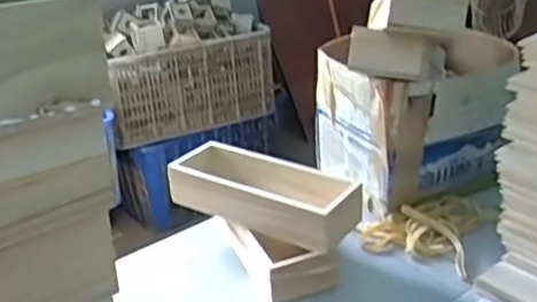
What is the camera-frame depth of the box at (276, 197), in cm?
96.8
